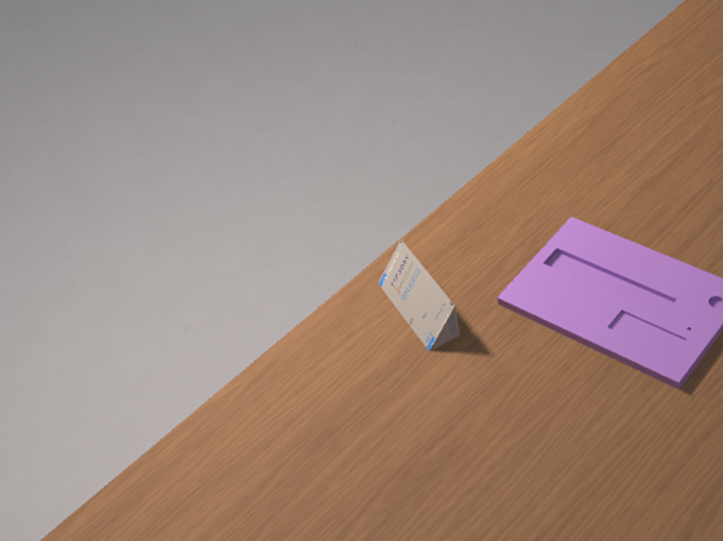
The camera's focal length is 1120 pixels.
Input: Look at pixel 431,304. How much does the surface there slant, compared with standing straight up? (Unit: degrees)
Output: 39
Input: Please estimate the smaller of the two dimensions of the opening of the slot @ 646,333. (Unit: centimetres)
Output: 2.8
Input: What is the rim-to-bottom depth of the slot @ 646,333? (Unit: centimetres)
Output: 0.4
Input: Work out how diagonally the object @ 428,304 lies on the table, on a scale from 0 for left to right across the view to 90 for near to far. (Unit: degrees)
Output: 64
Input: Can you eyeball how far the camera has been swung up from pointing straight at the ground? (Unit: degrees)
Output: 45
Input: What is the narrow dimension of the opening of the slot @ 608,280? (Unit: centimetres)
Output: 2.8
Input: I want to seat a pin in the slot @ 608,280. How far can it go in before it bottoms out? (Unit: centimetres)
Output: 0.7
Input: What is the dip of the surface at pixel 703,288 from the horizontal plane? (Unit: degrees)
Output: 0
